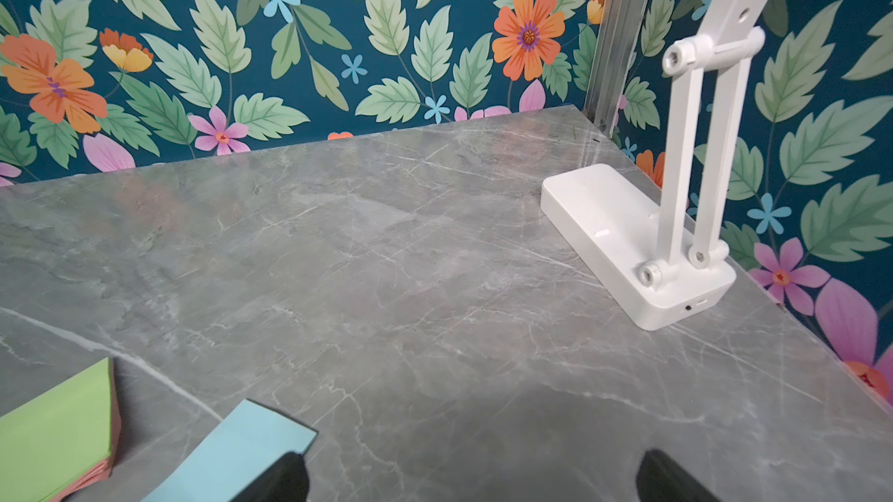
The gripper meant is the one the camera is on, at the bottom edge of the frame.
the green page at (61, 453) sideways distance from gripper (cm) = 21 left
axial distance tip to the blue page at (254, 436) (cm) = 6
forward TCP travel left to the green page at (61, 453) (cm) = 6
the blue page at (254, 436) left or right of hand = left
